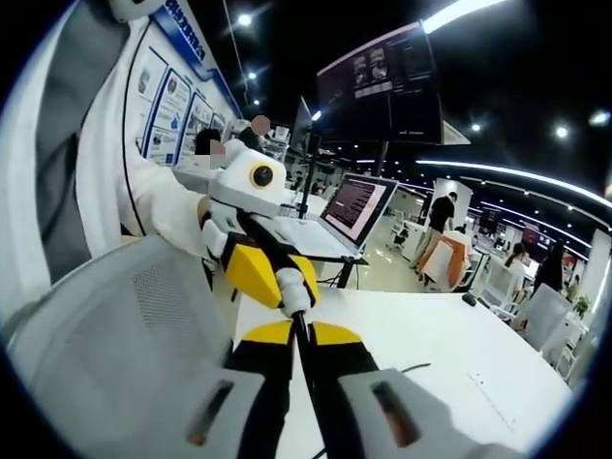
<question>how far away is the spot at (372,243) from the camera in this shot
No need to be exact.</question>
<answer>437 cm</answer>
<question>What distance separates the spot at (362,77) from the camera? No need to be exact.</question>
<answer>51 cm</answer>
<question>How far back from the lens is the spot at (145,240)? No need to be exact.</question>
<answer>19 cm</answer>
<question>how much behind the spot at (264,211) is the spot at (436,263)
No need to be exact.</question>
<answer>193 cm</answer>
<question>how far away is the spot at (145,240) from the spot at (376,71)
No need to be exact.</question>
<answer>69 cm</answer>
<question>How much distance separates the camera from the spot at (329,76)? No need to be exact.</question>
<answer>66 cm</answer>
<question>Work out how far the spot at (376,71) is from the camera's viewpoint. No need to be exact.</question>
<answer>45 cm</answer>
